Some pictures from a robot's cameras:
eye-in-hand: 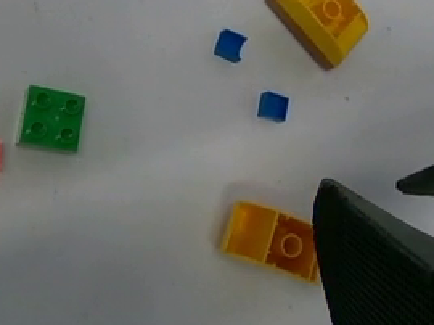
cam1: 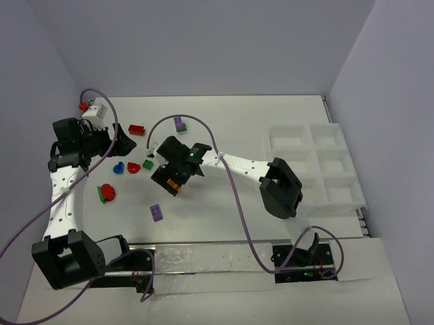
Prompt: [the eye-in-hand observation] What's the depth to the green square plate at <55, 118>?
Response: 34.0 centimetres

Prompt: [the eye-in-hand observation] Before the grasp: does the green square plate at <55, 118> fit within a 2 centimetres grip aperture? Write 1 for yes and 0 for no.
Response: 0

